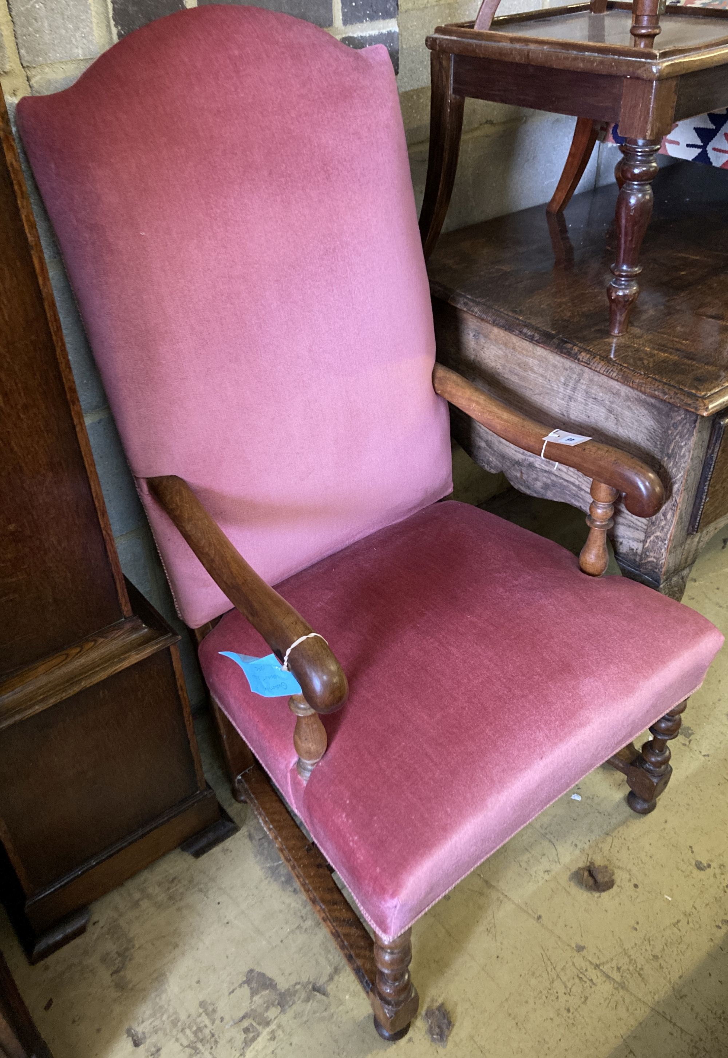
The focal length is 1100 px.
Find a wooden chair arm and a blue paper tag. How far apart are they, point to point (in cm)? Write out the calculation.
Wooden chair arm: at (254, 597), depth ≈ 107.9 cm
Blue paper tag: at (266, 675), depth ≈ 107.4 cm
Gap across the image ≈ 7.7 cm
Depth gap = 107.9 - 107.4 = 0.5 cm
Total distance = sqrt(gap across the image^2 + depth gap^2) = sqrt(7.7^2 + 0.5^2) = 7.7 cm
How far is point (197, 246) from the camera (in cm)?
114.0
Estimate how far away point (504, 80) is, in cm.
133.7
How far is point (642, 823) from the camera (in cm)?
148.8
